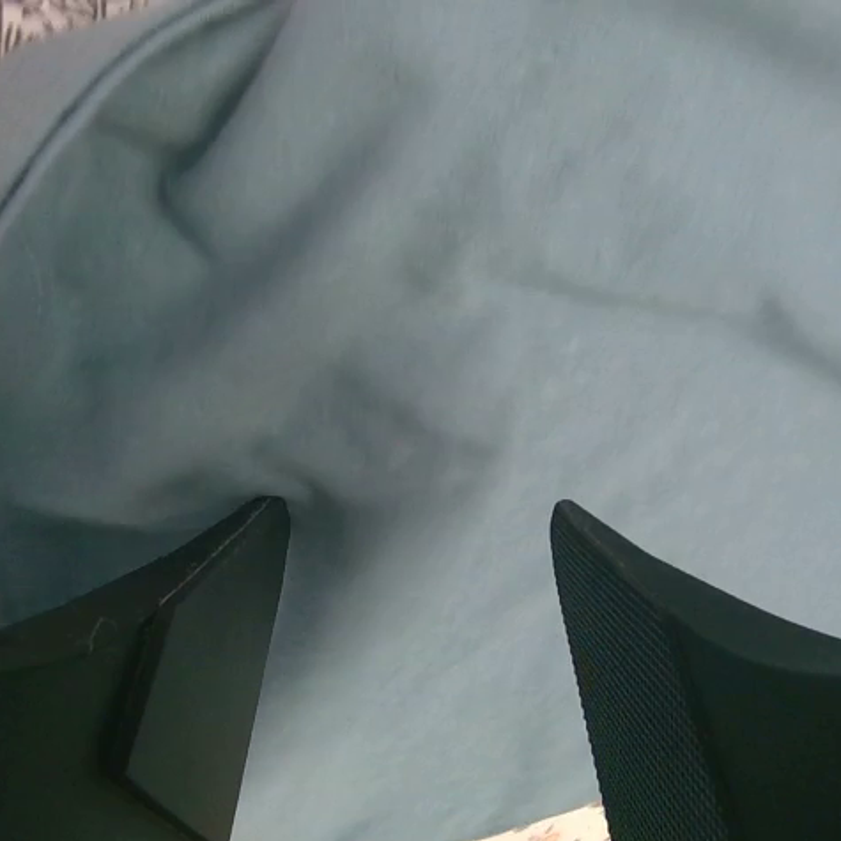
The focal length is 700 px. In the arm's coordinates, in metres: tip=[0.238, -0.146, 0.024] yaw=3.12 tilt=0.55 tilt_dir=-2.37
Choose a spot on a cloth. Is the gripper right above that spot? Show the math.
Cloth: pixel (434, 270)
Going straight down, the gripper lands at: (391, 486)
Gap right in the image ≈ 0.009 m
Gap up in the image ≈ 0.049 m
Image right, in the arm's axes = (cos(yaw), sin(yaw)) = (cos(3.12), sin(3.12)) = (-1.000, 0.022)
Image up, in the arm's axes = (-sin(yaw), cos(yaw)) = (-0.022, -1.000)
Move = gap right × image right + gap up × image up = 0.009 × (-1.000, 0.022) + 0.049 × (-0.022, -1.000) = (-0.010, -0.049) m
Target = tip + move = (0.238, -0.146) + (-0.010, -0.049) = (0.228, -0.195) m
Length of the move = √((-0.010)² + (-0.049)²) = 0.050 m
Lined up (within 0.02 m)? 0.050 ≥ 0.02, so no
